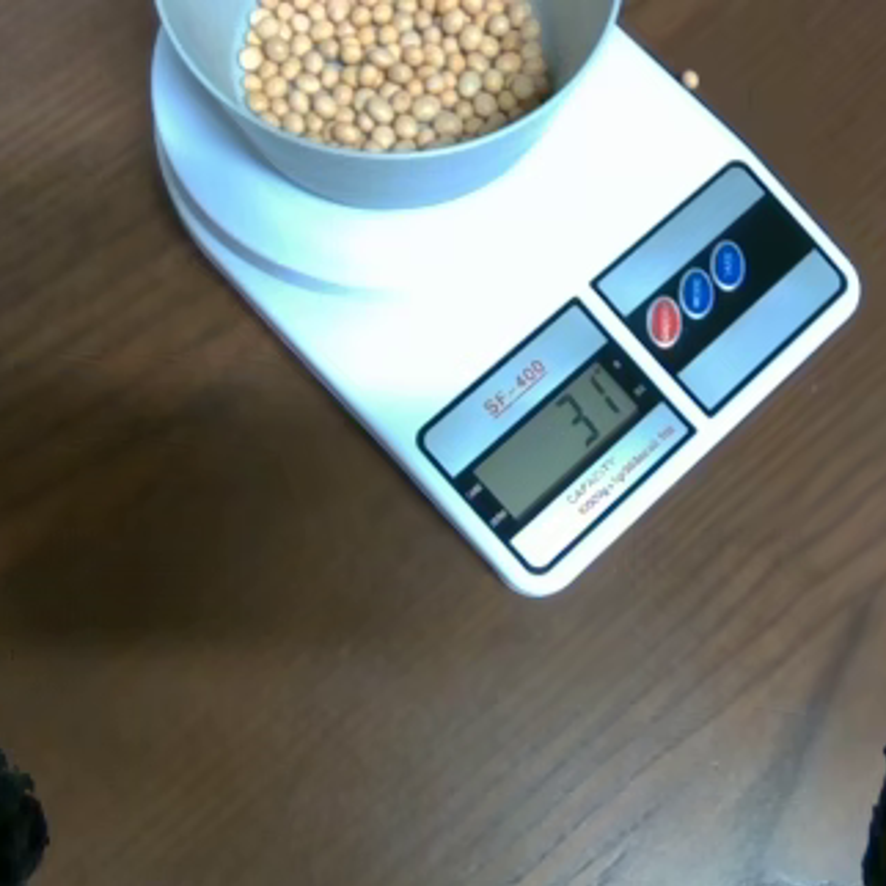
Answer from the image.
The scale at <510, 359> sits 19 centimeters from the gripper's fingertips.
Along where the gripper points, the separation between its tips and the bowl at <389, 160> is 16 centimeters.
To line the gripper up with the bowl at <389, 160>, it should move 2 centimeters left and 5 centimeters up.
